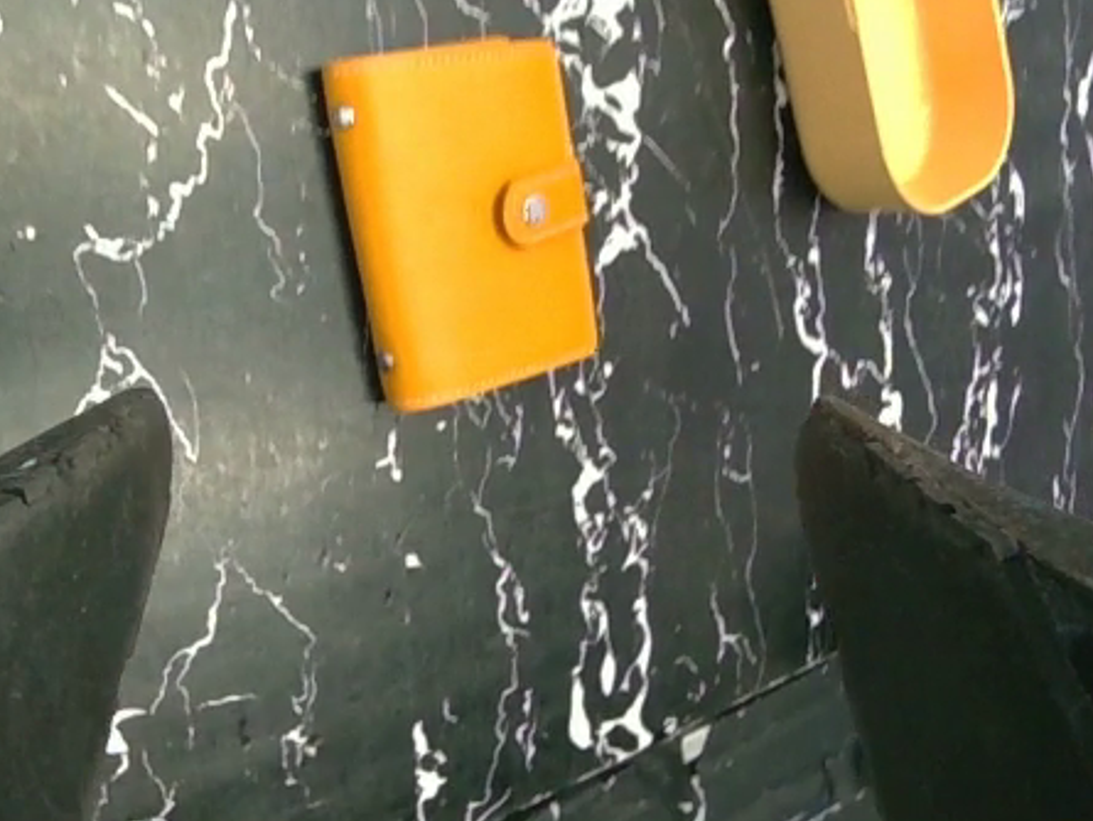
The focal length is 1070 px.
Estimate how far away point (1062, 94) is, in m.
0.572
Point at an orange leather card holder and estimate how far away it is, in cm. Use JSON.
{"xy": [448, 114], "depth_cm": 31.6}
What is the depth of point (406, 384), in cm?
31.5
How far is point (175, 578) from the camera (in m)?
0.289
